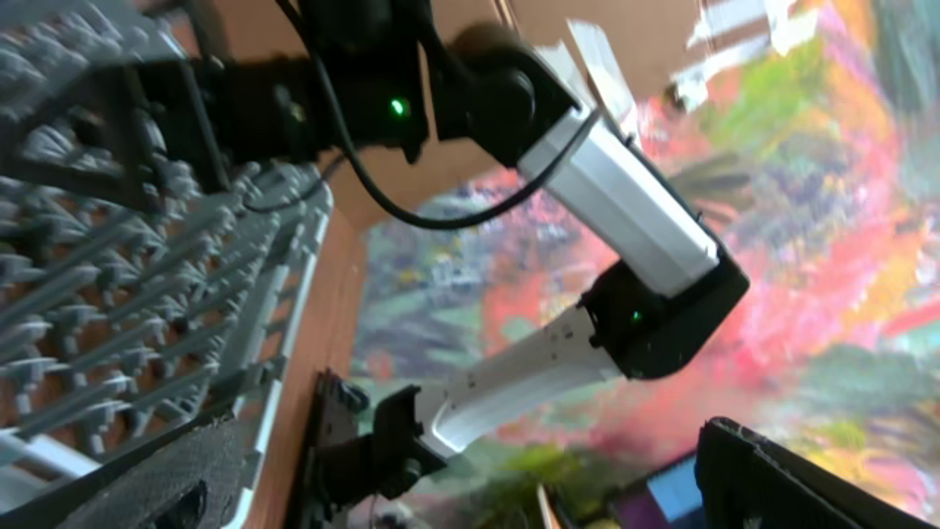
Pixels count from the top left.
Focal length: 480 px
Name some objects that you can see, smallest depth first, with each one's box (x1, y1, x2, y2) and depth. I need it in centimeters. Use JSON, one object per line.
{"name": "gray dish rack", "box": [0, 0, 333, 528], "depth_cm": 37.9}
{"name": "colorful tapestry", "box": [352, 0, 940, 528], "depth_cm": 100.5}

